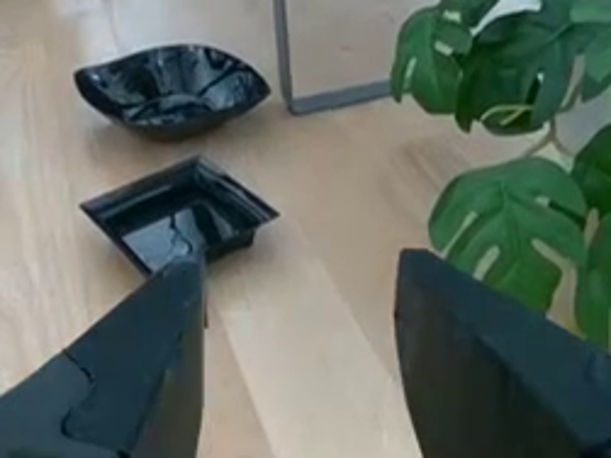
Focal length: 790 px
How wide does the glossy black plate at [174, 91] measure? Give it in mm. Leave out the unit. 82
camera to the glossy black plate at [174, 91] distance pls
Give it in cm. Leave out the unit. 42.0
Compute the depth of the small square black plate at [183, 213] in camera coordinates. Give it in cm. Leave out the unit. 34.0
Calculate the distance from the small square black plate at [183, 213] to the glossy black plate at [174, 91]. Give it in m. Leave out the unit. 0.099
